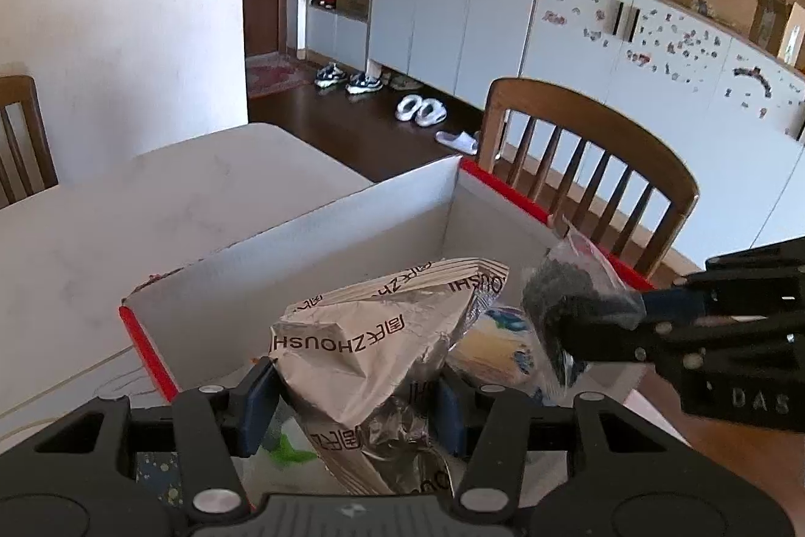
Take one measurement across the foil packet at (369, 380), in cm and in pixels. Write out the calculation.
Real span ≈ 7.0 cm
Edge pixels: (343, 484), (397, 273)
Span in the image = √((397 − 343)² + (484 − 273)²) = 218 px
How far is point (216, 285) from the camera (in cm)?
26.7
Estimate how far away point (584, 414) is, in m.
0.084
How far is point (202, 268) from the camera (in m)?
0.253
